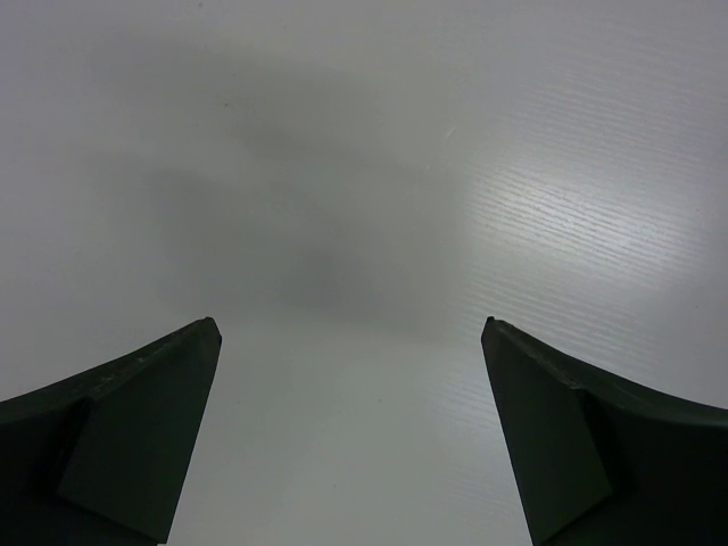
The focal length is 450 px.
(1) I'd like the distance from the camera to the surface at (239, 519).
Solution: The z-distance from the camera to the surface at (239, 519) is 304 millimetres.
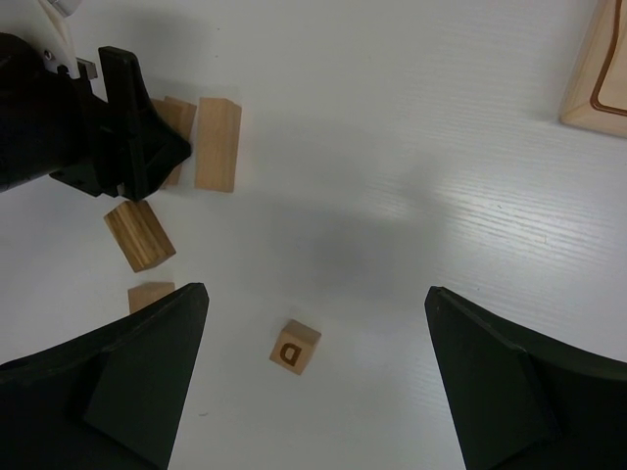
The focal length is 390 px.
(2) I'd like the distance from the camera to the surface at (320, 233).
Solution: The z-distance from the camera to the surface at (320, 233) is 328 millimetres.
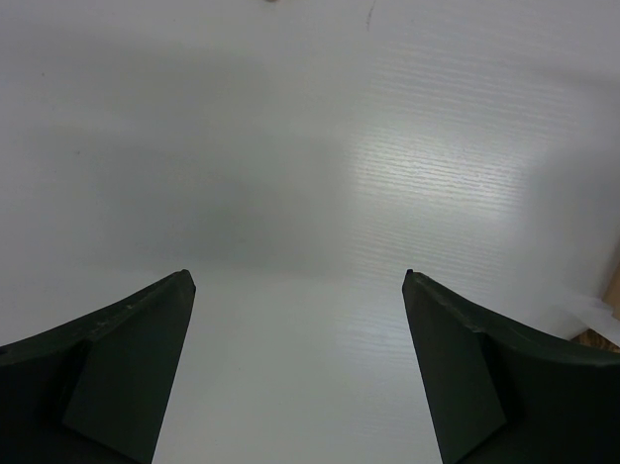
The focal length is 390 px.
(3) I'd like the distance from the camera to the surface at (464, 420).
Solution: The z-distance from the camera to the surface at (464, 420) is 91 millimetres.
